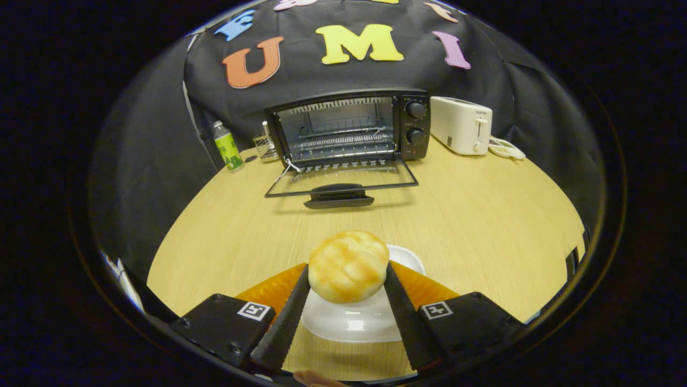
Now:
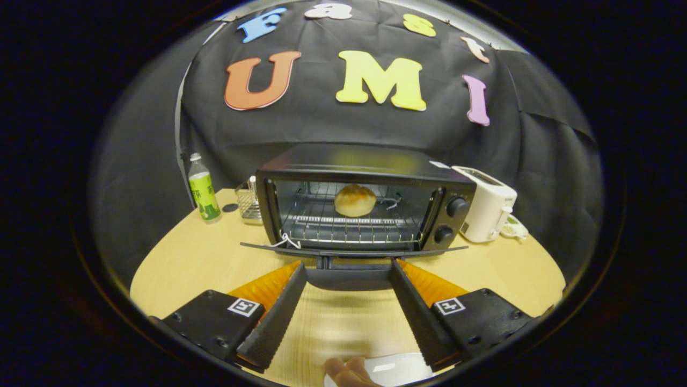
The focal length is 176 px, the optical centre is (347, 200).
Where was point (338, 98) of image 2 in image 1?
[324, 62]
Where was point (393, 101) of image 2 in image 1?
[372, 56]
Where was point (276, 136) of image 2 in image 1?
[279, 99]
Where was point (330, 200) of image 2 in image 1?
[329, 134]
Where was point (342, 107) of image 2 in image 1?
[329, 68]
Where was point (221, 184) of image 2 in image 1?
[242, 146]
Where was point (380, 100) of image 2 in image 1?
[360, 57]
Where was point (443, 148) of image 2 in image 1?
[428, 87]
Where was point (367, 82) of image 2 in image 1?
[345, 46]
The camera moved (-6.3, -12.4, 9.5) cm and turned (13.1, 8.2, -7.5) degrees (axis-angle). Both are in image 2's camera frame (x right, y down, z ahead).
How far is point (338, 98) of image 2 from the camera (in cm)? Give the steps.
Same point in image 1: (324, 62)
Lens distortion: too large to triangulate
Depth by eye ≈ 51.0 cm
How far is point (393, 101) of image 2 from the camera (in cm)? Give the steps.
Same point in image 1: (372, 56)
Lens distortion: too large to triangulate
Depth by eye ≈ 52.9 cm
